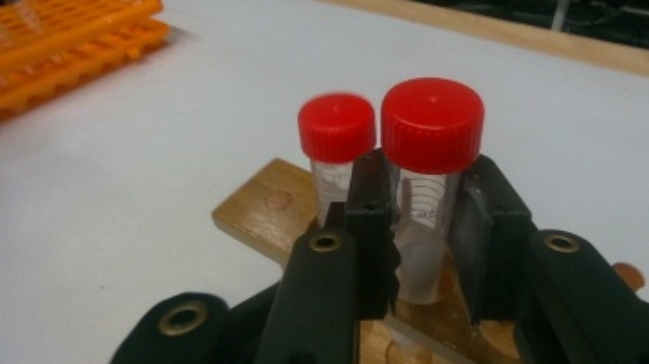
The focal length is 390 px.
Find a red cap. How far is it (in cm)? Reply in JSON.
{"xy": [431, 105], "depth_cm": 6.9}
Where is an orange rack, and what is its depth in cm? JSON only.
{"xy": [96, 31], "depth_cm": 35.8}
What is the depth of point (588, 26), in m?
1.76
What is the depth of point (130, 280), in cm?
21.6
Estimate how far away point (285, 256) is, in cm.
12.7
